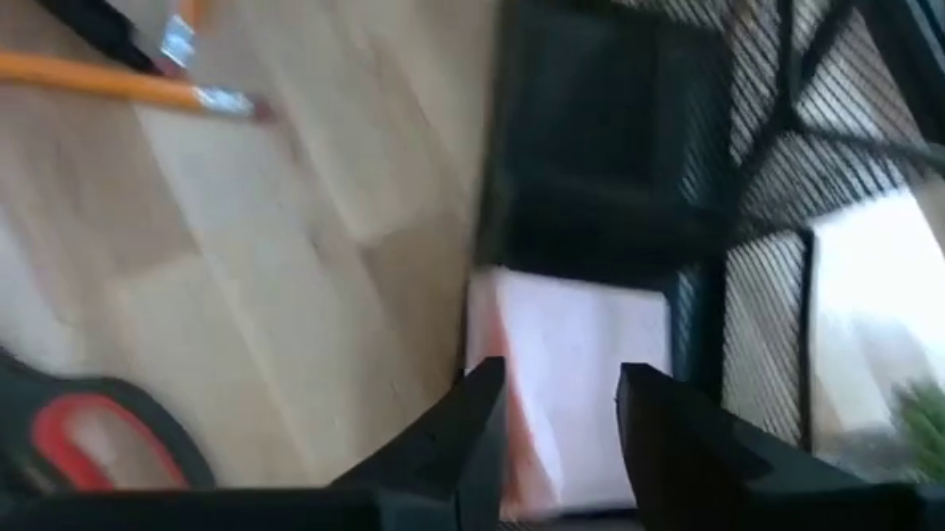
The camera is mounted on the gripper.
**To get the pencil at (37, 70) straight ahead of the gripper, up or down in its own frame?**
up

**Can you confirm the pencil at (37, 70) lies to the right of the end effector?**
no

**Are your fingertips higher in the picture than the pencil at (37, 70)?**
no

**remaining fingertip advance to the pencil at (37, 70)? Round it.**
7 cm

